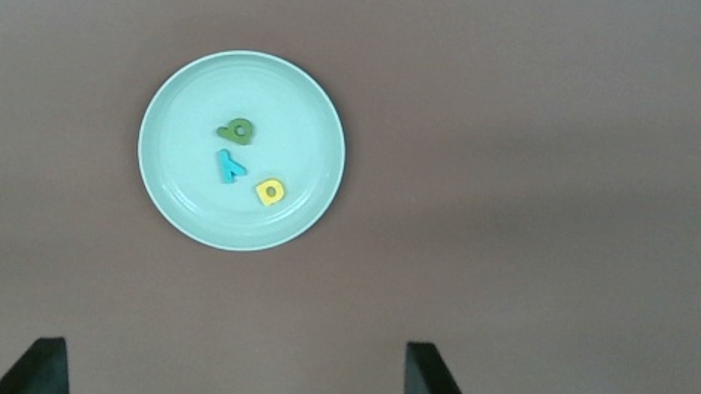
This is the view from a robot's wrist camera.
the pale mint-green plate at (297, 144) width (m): 0.200
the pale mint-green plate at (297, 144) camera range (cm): 57.1
